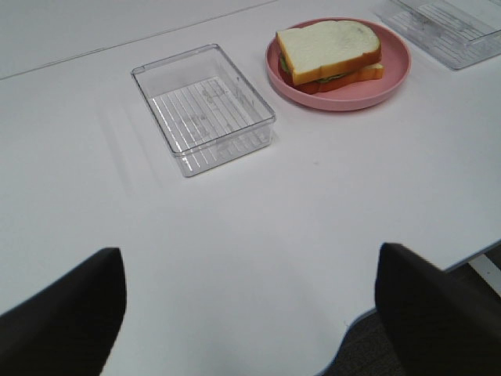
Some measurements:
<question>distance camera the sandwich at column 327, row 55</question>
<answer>53.4cm.</answer>
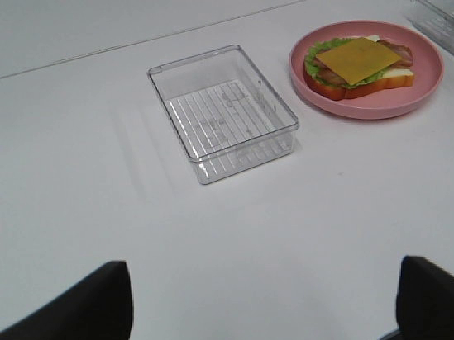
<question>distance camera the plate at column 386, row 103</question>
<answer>54.8cm.</answer>
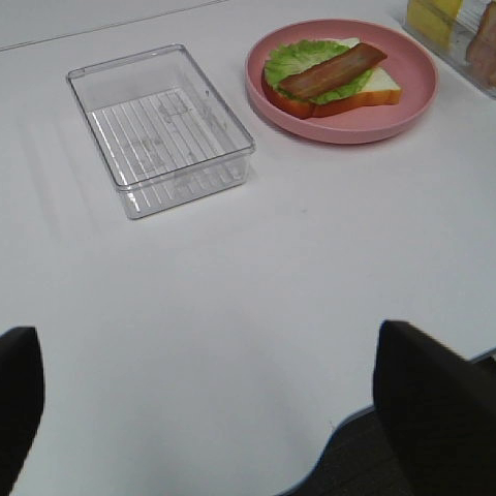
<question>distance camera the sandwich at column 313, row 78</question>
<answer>55.3cm.</answer>
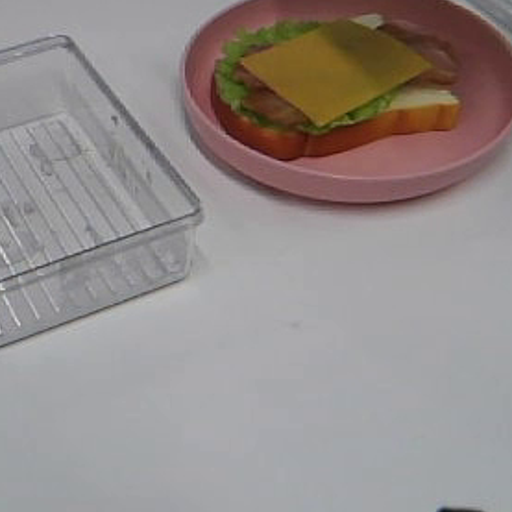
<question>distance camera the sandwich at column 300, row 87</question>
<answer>55.6cm.</answer>
